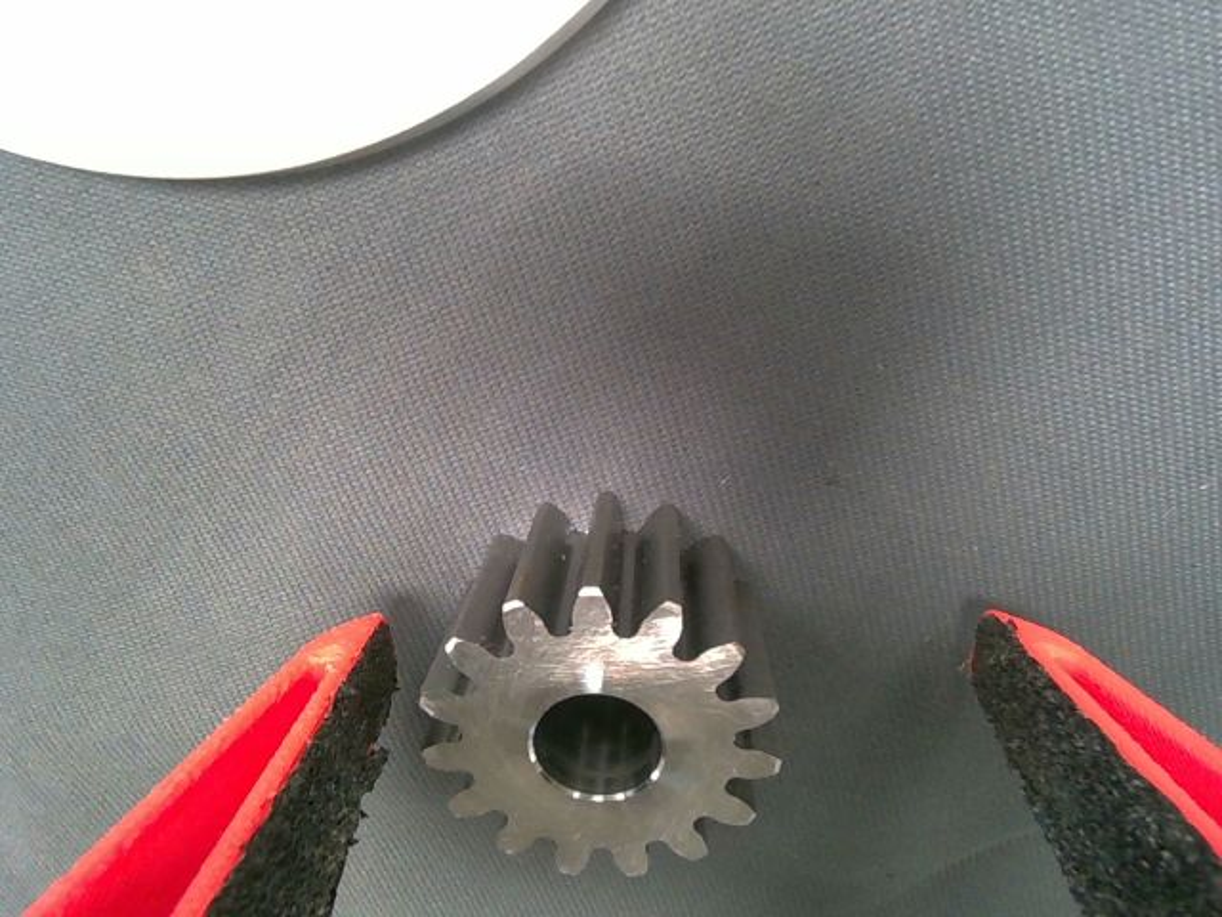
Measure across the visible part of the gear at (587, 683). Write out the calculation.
Physical span ≈ 4.5 cm
Endpoints: (540, 510), (640, 873)
Span in the image = sqrt((640 - 540)^2 + (873 - 510)^2) = 377 px
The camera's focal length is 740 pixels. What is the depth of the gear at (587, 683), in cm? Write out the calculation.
Depth = focal length * physical span / span in the image = 740 * 4.5 / 377 = 8.8 cm
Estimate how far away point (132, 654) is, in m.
0.109
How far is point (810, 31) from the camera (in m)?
0.075
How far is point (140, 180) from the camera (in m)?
0.084
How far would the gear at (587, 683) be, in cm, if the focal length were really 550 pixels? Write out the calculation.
Depth = focal length * physical span / span in the image = 550 * 4.5 / 377 = 6.6 cm
